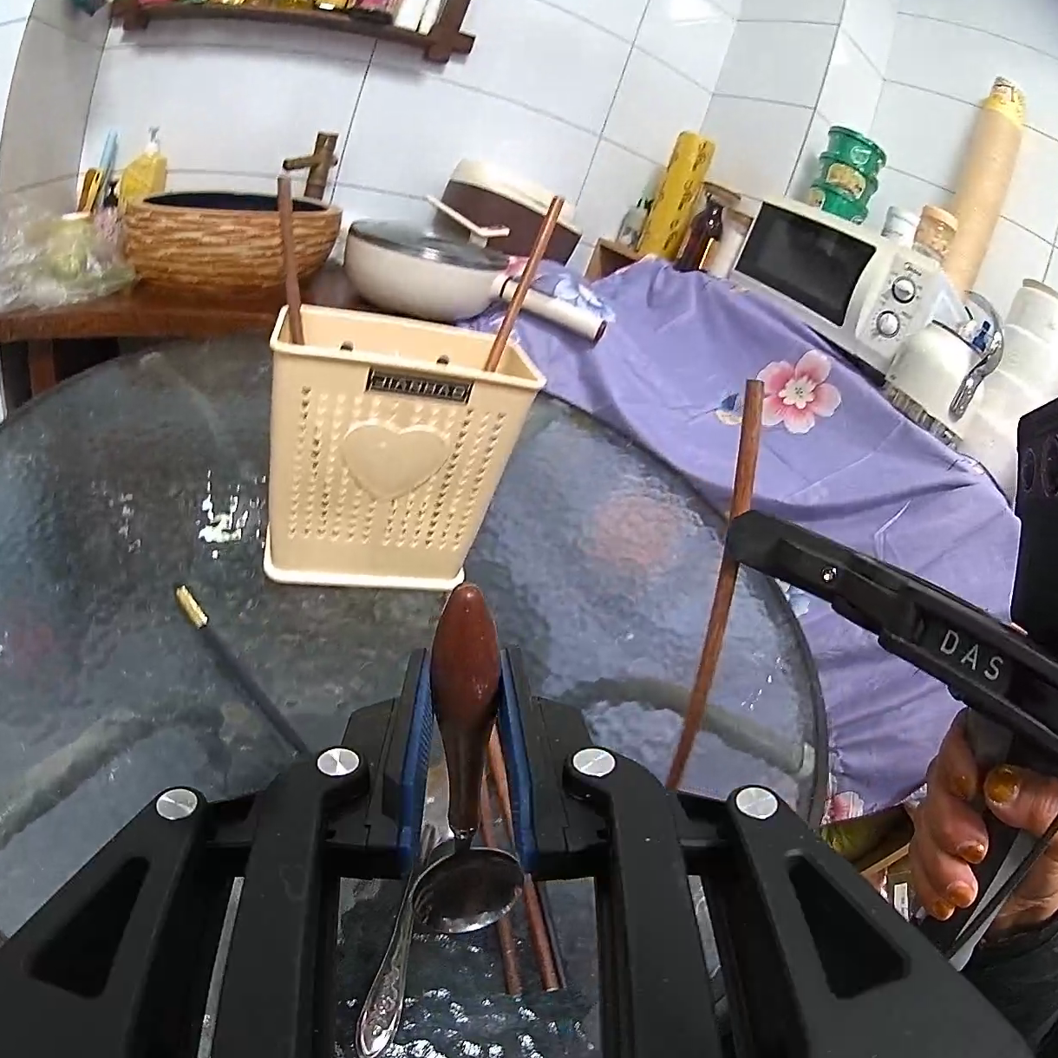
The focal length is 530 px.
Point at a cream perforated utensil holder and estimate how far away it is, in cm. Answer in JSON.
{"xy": [396, 471], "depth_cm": 28.8}
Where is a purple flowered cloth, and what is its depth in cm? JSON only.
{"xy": [773, 426], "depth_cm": 78.0}
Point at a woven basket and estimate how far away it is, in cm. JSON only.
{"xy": [228, 233], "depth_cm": 61.7}
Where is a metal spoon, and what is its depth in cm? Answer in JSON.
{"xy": [392, 970], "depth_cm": 16.4}
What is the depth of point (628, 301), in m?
1.04
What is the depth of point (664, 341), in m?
0.96
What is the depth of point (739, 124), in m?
0.96
